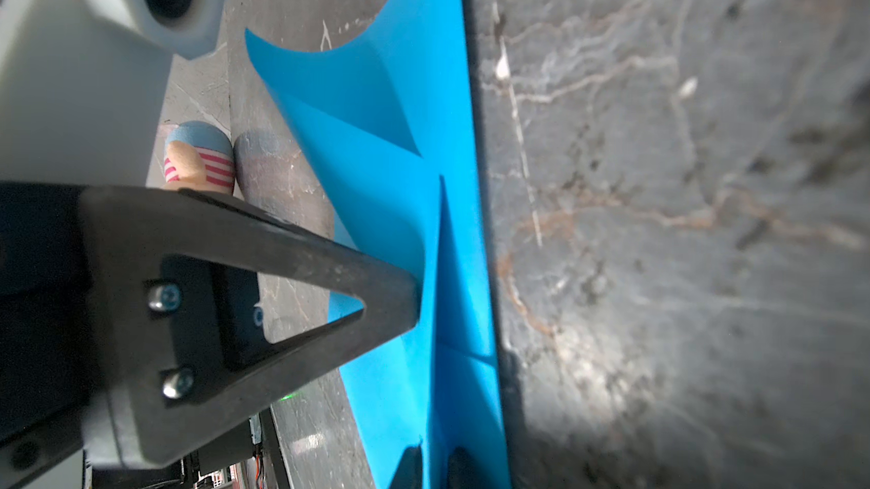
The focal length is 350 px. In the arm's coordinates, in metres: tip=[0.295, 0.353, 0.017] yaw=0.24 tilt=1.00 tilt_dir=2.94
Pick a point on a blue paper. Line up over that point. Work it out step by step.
Blue paper: at (432, 382)
Where the gripper would land: (433, 463)
Error right in the picture: about -0.002 m
Error up in the picture: about 0.021 m
Picture right, in the arm's axes = (cos(yaw), sin(yaw)) = (cos(0.24), sin(0.24)) = (0.971, 0.238)
Picture up, in the arm's axes = (-sin(yaw), cos(yaw)) = (-0.238, 0.971)
Move = error right * picture right + error up * picture up = -0.002 * (0.971, 0.238) + 0.021 * (-0.238, 0.971) = (-0.007, 0.020) m
Target = tip + move = (0.295, 0.353) + (-0.007, 0.020) = (0.288, 0.373) m
Distance to move = sqrt((-0.007)^2 + 0.020^2) = 0.021 m
Lined up already (within 0.02 m)? 0.021 >= 0.02, so no
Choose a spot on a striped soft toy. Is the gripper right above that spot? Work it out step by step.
Striped soft toy: at (199, 168)
Where the gripper would land: (433, 463)
Error right in the picture: about -0.398 m
Error up in the picture: about 0.124 m
Picture right, in the arm's axes = (cos(yaw), sin(yaw)) = (cos(0.24), sin(0.24)) = (0.971, 0.238)
Picture up, in the arm's axes = (-sin(yaw), cos(yaw)) = (-0.238, 0.971)
Move = error right * picture right + error up * picture up = -0.398 * (0.971, 0.238) + 0.124 * (-0.238, 0.971) = (-0.416, 0.026) m
Target = tip + move = (0.295, 0.353) + (-0.416, 0.026) = (-0.121, 0.379) m
Distance to move = sqrt((-0.416)^2 + 0.026^2) = 0.417 m
Lined up (within 0.02 m)? 0.417 >= 0.02, so no
